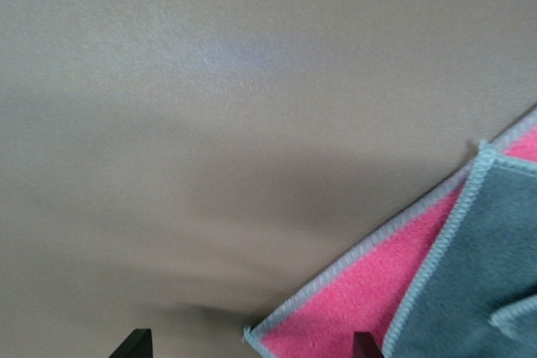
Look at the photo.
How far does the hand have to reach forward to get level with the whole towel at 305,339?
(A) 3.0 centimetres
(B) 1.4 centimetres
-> B
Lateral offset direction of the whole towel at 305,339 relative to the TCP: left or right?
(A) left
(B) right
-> B
